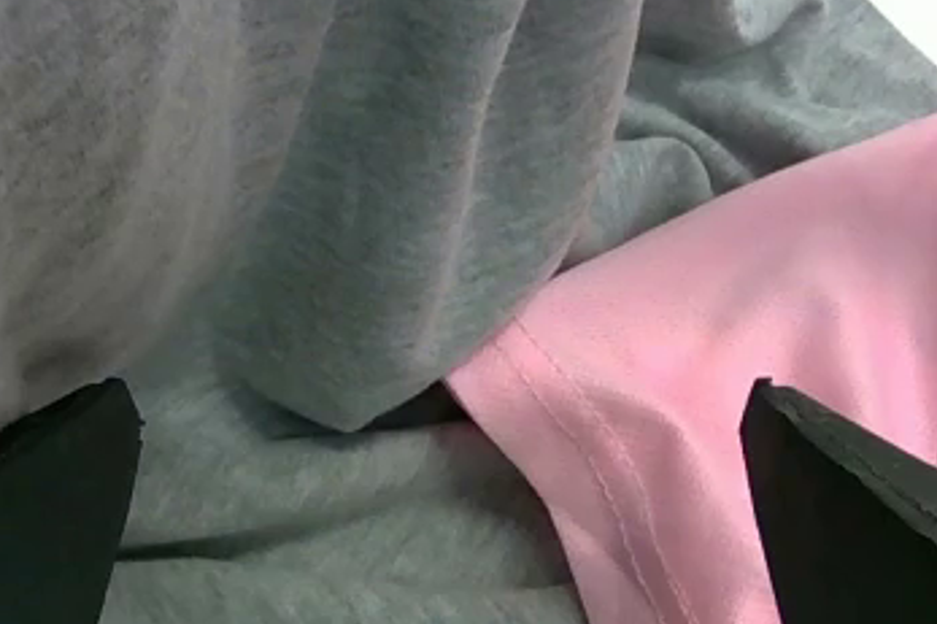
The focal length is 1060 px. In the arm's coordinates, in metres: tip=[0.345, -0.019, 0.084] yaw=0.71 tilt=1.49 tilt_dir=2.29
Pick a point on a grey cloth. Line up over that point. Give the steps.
Grey cloth: pixel (230, 112)
Going straight down, the gripper lands at: (461, 577)
Gap right in the picture ≈ -0.024 m
Gap up in the picture ≈ 0.024 m
Picture right, in the arm's axes = (cos(yaw), sin(yaw)) = (cos(0.71), sin(0.71)) = (0.758, 0.652)
Picture up, in the arm's axes = (-sin(yaw), cos(yaw)) = (-0.652, 0.758)
Move = gap right × picture right + gap up × picture up = -0.024 × (0.758, 0.652) + 0.024 × (-0.652, 0.758) = (-0.034, 0.003) m
New position = tip + move = (0.345, -0.019) + (-0.034, 0.003) = (0.311, -0.016) m
Distance to move = √((-0.034)² + 0.003²) = 0.034 m
Lined up to begin with (within 0.02 m)? 0.034 ≥ 0.02, so no
